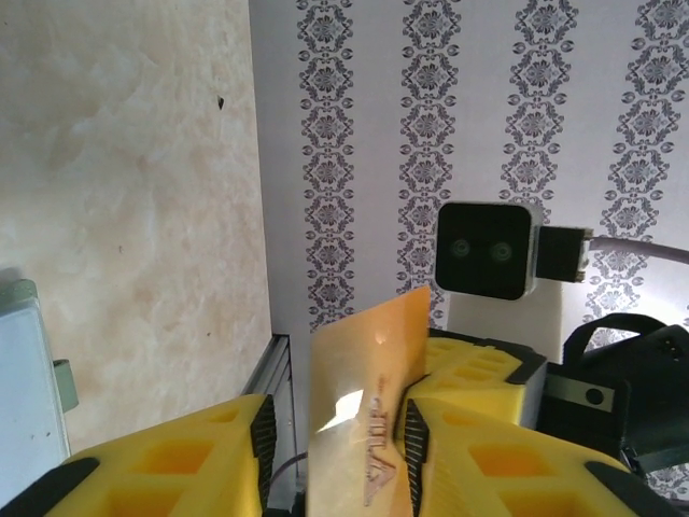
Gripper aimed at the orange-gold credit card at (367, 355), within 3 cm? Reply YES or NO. YES
